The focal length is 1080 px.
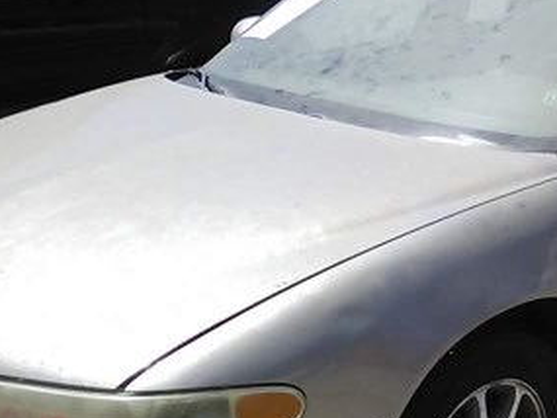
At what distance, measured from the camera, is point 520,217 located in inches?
97.2

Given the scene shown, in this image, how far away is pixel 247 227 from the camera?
235 cm

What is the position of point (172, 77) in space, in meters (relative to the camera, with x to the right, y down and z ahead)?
(-0.34, -0.43, 3.65)

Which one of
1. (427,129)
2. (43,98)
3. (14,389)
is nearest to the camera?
(14,389)

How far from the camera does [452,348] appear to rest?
2296 millimetres

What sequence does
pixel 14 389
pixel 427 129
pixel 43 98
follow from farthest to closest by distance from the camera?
pixel 43 98, pixel 427 129, pixel 14 389

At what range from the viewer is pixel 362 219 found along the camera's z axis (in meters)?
2.36

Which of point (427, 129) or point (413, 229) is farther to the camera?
point (427, 129)

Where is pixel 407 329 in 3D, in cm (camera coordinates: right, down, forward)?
(26, 25, 219)

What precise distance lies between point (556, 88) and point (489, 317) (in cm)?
82

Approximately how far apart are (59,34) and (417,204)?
317 cm

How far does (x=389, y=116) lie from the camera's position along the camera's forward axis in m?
2.93

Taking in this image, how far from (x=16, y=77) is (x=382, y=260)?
323 cm

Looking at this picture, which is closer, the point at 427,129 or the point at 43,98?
the point at 427,129

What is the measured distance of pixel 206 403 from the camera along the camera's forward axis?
2000 mm

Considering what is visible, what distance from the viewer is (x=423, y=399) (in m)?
2.26

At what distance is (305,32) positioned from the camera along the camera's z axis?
347cm

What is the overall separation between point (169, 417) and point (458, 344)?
2.25ft

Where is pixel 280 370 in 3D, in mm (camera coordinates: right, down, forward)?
(4, 303, 2041)

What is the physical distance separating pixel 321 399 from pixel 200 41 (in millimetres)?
3941

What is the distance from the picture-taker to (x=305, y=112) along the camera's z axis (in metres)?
3.05

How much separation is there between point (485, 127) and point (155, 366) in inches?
47.4
